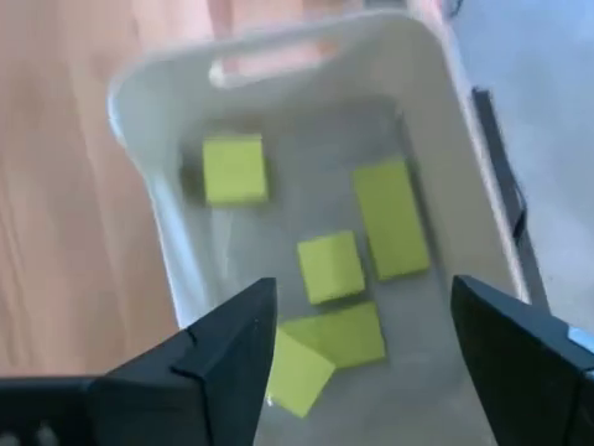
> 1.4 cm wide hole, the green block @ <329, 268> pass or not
No
